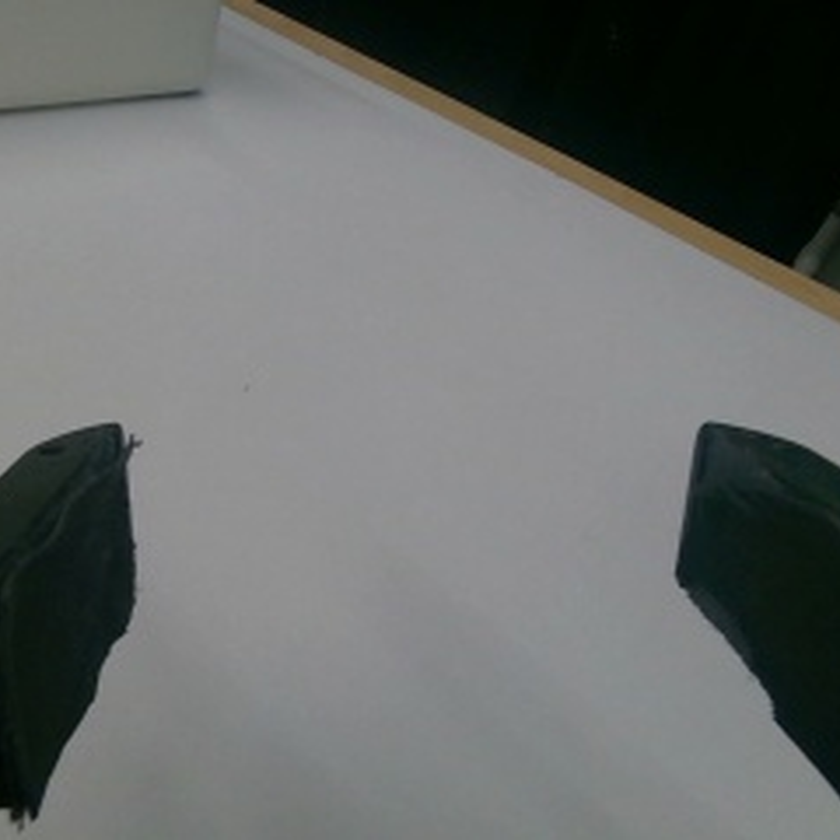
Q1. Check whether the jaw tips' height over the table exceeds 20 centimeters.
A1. No

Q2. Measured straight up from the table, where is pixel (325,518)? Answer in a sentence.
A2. Relative to the table, the height of pixel (325,518) is 0.0 centimeters.

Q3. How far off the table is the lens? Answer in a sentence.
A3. The camera is 15.8 centimeters above the table.

